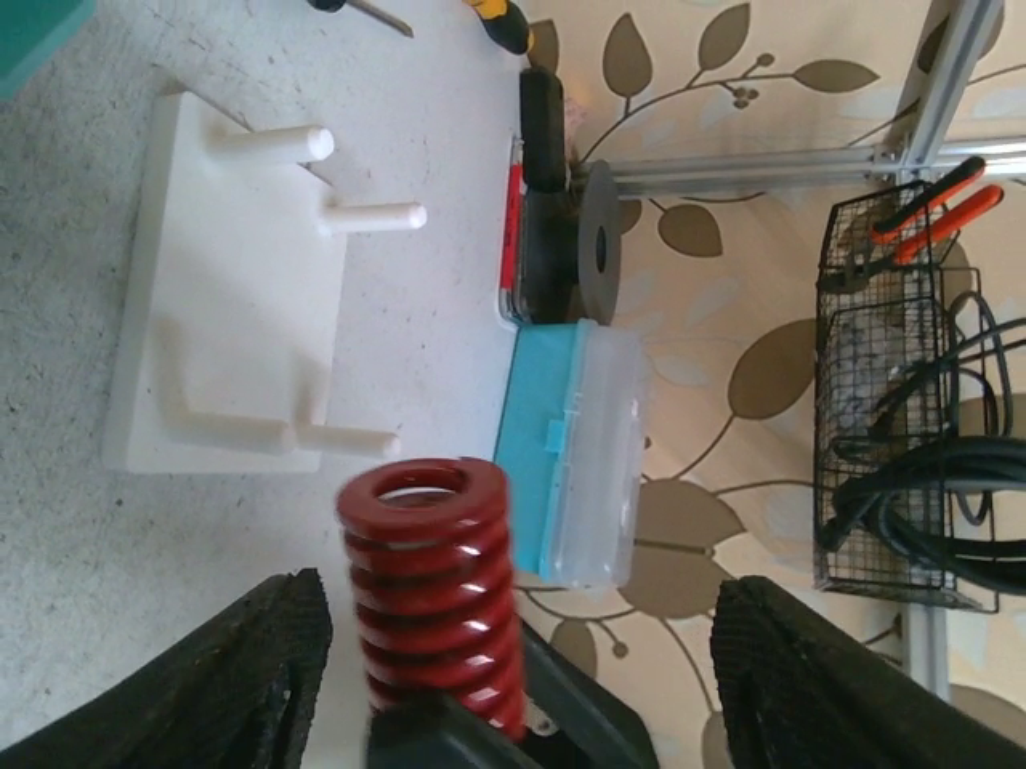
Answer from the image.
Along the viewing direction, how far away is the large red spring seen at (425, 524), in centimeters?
The large red spring seen at (425, 524) sits 10.1 centimeters from the camera.
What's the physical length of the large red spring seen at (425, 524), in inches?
The estimated length of the large red spring seen at (425, 524) is 1.6 inches.
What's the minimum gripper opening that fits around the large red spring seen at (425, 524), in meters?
For the large red spring seen at (425, 524), the width is 0.027 meters.
